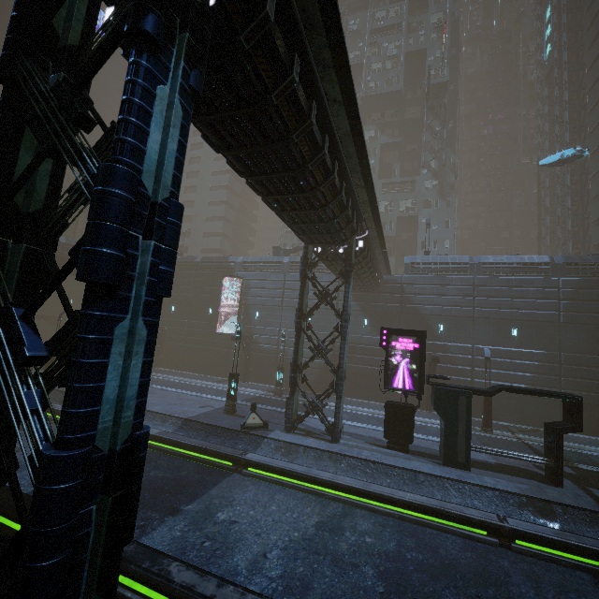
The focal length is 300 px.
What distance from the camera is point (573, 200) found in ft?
132

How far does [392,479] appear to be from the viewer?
41.7 ft

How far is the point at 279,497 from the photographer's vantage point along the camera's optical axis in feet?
38.0

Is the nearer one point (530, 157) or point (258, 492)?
point (258, 492)

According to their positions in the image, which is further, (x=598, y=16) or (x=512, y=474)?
(x=598, y=16)

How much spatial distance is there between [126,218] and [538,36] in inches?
2988

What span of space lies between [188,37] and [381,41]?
185ft

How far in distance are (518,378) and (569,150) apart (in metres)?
22.4

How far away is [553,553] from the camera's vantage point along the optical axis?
9.44 meters

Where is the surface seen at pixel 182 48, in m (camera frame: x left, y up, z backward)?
(1.61, 3.44, -4.10)

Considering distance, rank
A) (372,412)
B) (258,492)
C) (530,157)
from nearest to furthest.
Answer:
(258,492)
(372,412)
(530,157)

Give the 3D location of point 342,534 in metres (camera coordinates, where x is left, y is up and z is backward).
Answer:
(-1.38, -7.61, -9.68)

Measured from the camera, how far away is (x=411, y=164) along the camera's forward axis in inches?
1922

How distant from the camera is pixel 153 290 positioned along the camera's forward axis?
3.79 meters

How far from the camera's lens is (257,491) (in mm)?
11828

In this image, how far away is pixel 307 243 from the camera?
57.1ft

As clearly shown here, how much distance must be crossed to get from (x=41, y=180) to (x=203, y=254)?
51.5 meters

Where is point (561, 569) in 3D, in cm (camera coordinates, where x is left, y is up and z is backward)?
(-790, -816, -905)

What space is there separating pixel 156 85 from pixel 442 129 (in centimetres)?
5066

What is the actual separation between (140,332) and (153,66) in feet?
10.7

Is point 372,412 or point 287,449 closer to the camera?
point 287,449

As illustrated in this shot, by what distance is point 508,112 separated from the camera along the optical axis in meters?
64.1

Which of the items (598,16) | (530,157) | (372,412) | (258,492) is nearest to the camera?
(258,492)
